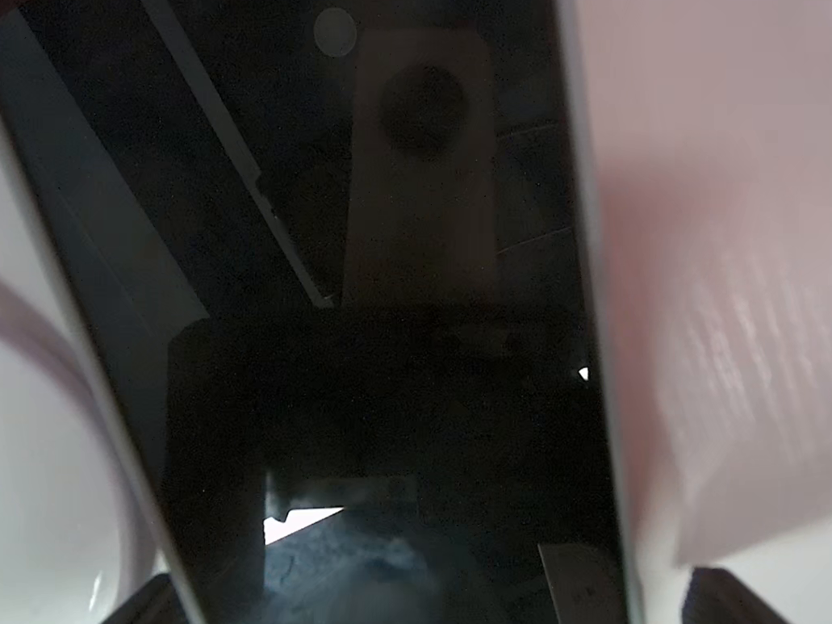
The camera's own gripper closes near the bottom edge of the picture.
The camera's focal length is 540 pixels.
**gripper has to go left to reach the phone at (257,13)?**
Yes.

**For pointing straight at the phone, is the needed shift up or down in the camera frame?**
Up.

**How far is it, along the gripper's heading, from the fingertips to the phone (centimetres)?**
1.3 cm.

